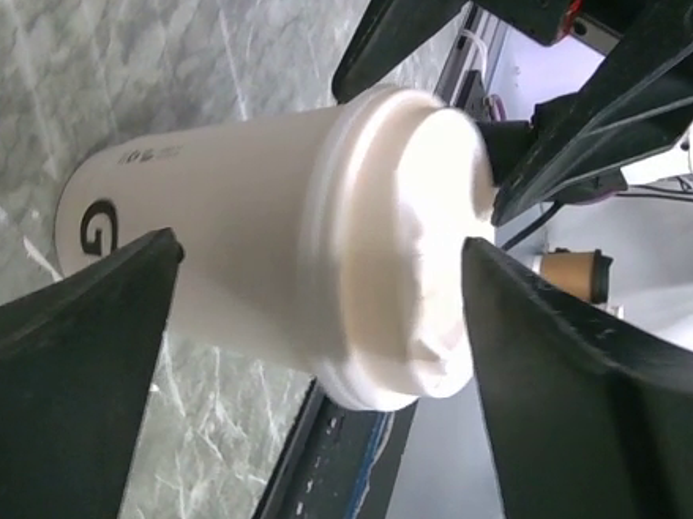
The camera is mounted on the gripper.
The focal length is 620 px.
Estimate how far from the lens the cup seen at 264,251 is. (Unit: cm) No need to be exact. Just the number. 15
